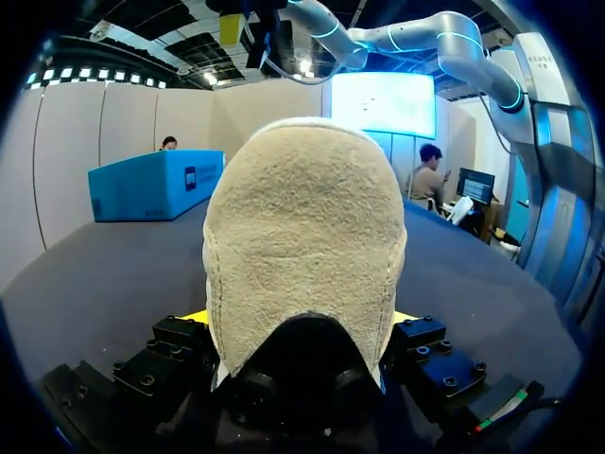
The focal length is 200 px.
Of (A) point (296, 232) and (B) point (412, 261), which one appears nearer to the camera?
(A) point (296, 232)

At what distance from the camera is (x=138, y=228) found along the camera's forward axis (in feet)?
0.973

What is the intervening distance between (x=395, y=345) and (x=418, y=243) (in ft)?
0.848

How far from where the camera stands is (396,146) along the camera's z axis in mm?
1896

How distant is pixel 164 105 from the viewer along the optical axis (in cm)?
167.1

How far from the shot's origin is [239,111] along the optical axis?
2160 millimetres

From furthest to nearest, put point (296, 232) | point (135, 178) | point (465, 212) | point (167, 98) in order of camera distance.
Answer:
point (167, 98) > point (465, 212) > point (135, 178) > point (296, 232)

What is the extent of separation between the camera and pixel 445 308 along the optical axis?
14.1 centimetres

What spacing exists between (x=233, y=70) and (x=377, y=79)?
3.748 metres

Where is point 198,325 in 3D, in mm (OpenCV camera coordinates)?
(-43, 40, 70)

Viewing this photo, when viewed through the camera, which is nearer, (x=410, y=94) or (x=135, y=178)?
(x=135, y=178)

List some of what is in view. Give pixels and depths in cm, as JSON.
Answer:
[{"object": "shoe", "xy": [303, 236], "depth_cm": 5.9}]

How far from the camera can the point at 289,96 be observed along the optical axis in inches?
77.37

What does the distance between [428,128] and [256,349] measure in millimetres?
1978

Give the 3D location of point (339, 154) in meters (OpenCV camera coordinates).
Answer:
(0.011, -0.023, 0.055)

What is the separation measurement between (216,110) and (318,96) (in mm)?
1397

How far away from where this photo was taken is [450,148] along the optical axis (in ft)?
5.965

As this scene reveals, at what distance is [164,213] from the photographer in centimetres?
33.1
